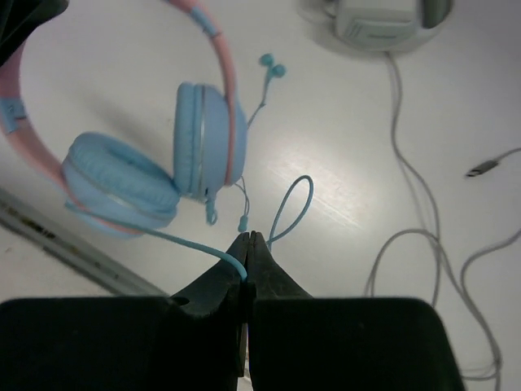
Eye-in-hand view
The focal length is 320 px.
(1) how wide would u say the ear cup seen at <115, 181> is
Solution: ~8.4 cm
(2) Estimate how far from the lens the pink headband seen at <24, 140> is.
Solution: ~22.9 cm
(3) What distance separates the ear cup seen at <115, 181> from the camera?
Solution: ~22.0 cm
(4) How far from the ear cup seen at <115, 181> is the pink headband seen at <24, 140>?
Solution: ~7.7 cm
